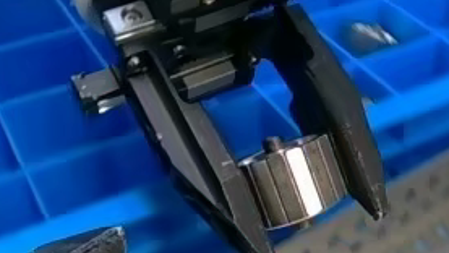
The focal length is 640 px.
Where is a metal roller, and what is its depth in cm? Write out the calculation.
Location: (297, 180)
Edges: (255, 194), (334, 159)
Span in pixels = √((334 − 255)² + (194 − 159)²) = 86 px
True span ≈ 2.8 cm
Depth = focal length × true span ÷ span in pixels = 640 × 2.8 ÷ 86 = 20.8 cm
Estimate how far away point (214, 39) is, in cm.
22.0
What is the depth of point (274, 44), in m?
0.233
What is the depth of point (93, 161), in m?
0.302
